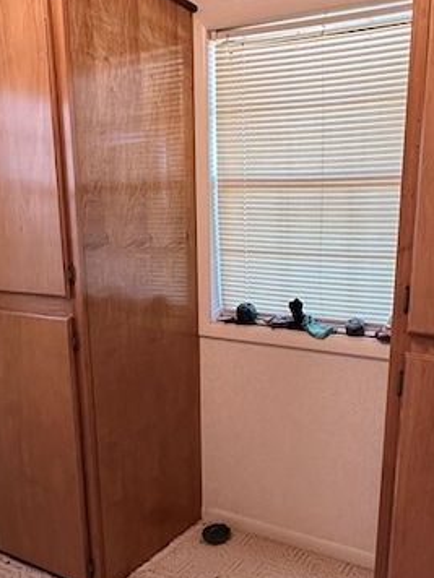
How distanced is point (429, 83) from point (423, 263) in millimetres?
385

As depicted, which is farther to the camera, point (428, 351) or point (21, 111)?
point (21, 111)

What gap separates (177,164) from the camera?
2.31 meters

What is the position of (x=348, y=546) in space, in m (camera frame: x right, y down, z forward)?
(0.54, 1.06, 2.14)

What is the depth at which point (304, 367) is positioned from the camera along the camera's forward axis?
7.15 ft

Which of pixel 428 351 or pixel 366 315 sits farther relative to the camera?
pixel 366 315

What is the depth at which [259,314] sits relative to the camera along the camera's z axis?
2.37 meters

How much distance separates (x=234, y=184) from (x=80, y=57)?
0.73 meters

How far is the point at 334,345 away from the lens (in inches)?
82.2

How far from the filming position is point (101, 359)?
200 centimetres

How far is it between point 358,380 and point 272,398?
0.39m

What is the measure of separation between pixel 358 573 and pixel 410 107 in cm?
173

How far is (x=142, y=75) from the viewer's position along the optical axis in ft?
6.96

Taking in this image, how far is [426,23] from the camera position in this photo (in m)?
1.24

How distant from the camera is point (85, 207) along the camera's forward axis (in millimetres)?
1913

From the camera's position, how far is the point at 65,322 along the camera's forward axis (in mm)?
1956

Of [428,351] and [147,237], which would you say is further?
[147,237]

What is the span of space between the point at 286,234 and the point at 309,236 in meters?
0.10

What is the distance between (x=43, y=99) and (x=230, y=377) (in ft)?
3.99

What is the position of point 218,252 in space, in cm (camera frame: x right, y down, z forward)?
(3, -13, 242)

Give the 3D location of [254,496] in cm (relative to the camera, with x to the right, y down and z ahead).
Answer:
(17, 92, 238)
